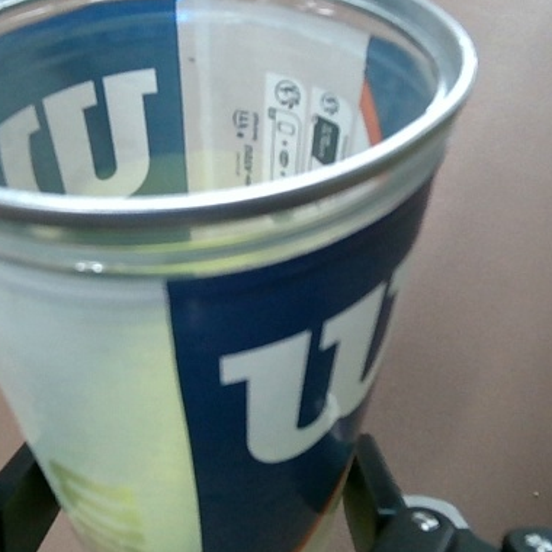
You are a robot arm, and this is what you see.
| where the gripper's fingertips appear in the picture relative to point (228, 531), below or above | Above |
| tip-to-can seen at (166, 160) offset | Left 0.9 cm; up 9.0 cm; back 0.4 cm |
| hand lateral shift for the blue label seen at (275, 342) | Right 1.6 cm |
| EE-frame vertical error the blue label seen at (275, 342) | Up 5.8 cm |
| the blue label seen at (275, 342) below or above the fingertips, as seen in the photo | Above |
